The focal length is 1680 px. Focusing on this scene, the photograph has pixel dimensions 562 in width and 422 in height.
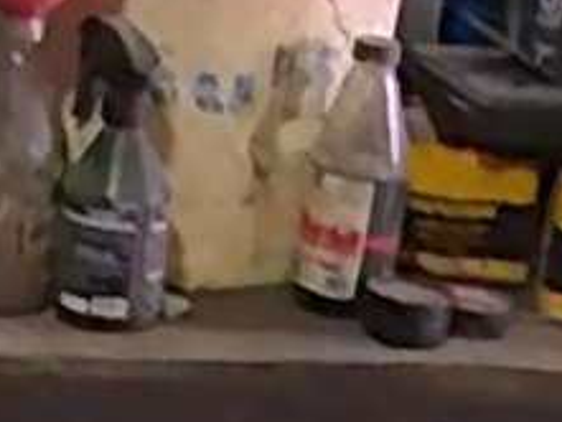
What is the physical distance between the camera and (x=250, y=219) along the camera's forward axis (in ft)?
3.335

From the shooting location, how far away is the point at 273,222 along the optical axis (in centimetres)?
101.8

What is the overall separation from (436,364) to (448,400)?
3.1 centimetres

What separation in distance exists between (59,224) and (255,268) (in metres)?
0.135

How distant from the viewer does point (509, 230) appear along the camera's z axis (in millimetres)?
1113

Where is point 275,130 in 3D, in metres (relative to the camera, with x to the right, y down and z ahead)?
(-0.003, -0.047, 0.999)

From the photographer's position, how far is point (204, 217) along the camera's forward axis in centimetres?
101.7

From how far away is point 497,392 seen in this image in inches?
38.97

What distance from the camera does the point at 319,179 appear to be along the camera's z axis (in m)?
1.006

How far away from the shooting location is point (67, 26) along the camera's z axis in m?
1.023

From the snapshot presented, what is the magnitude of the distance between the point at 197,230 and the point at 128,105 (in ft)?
0.376

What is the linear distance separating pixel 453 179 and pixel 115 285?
0.266 metres

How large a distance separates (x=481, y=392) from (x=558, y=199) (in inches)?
6.21

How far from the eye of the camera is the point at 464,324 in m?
1.042

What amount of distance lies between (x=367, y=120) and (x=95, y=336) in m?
0.207

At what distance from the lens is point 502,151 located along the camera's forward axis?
42.51 inches

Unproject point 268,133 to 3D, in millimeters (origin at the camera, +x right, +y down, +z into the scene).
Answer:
(-8, -46, 999)

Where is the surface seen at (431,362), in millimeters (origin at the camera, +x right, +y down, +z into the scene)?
(91, 92, 1017)

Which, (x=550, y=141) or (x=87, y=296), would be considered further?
(x=550, y=141)
